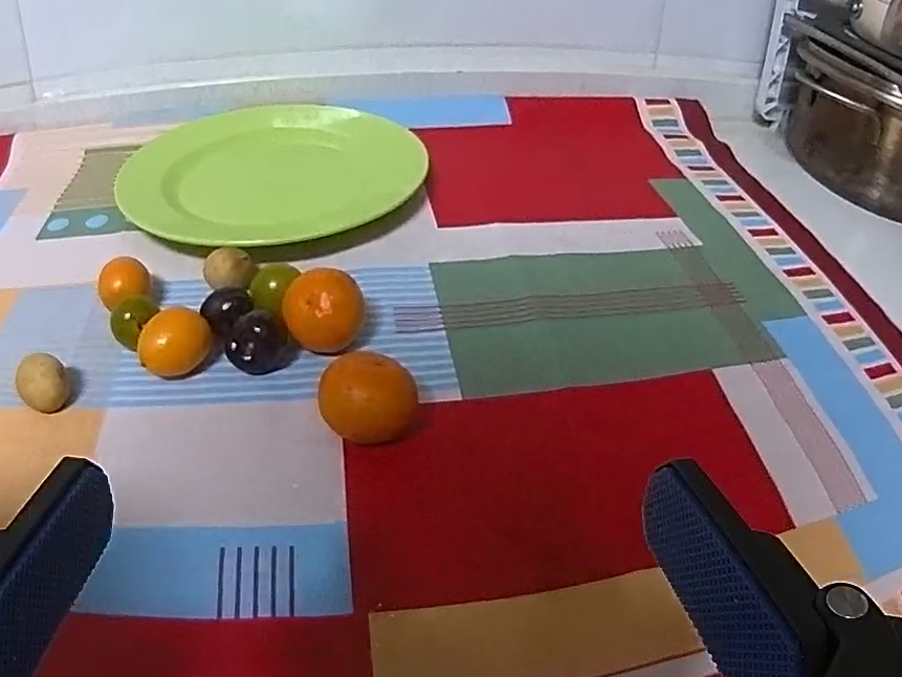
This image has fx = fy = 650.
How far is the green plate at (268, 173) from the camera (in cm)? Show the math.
Actual size ≈ 22.0 cm
Edges: (113, 195), (429, 155)
Size in pixels = √((429 - 113)² + (195 - 155)²) = 319 px
Distance = focal length · actual size / size in pixels = 650 · 22.0 / 319 = 44.8 cm
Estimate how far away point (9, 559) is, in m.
0.071
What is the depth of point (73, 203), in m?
0.443
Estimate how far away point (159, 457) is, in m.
0.259
